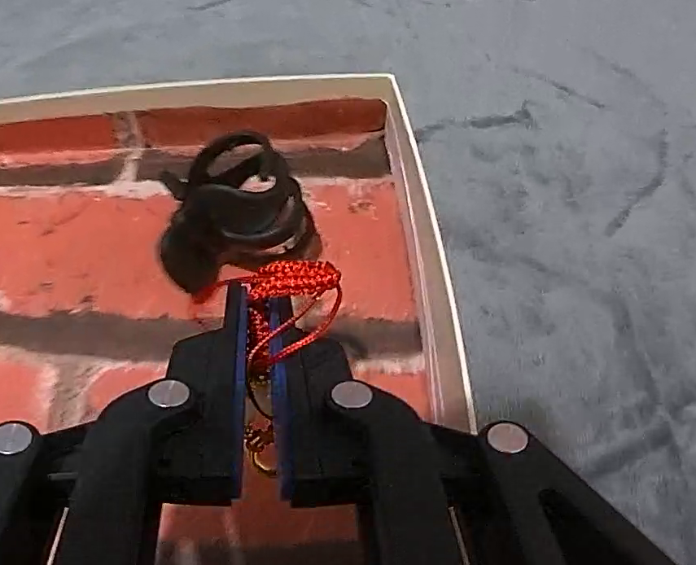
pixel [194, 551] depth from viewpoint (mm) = 134
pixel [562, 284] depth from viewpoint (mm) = 191
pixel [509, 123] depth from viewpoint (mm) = 237
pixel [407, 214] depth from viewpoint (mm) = 192
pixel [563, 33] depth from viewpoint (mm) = 285
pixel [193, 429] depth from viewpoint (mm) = 75
